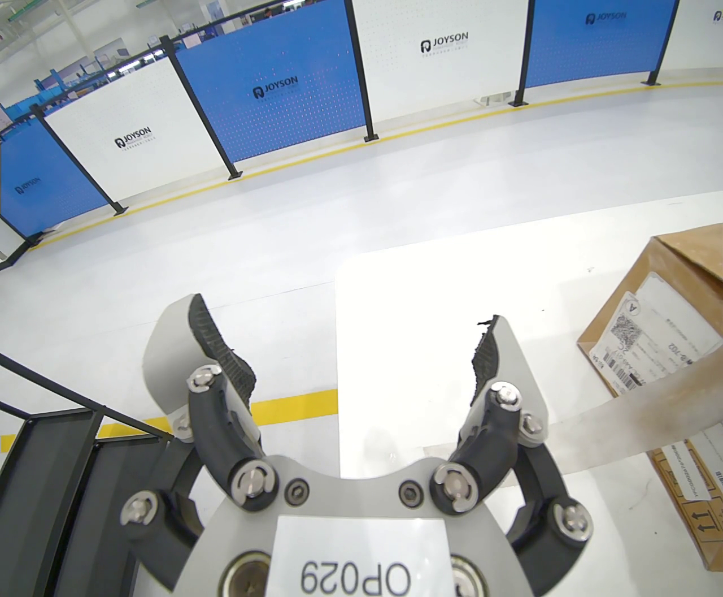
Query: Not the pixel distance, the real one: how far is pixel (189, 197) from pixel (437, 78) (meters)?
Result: 2.531 meters
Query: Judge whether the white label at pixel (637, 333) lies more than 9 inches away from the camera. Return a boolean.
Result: true
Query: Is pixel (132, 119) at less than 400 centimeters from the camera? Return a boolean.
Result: true
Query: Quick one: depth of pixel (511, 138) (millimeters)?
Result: 2053 millimeters
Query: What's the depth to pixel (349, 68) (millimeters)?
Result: 2178 millimeters
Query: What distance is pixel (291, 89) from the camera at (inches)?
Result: 89.1 inches
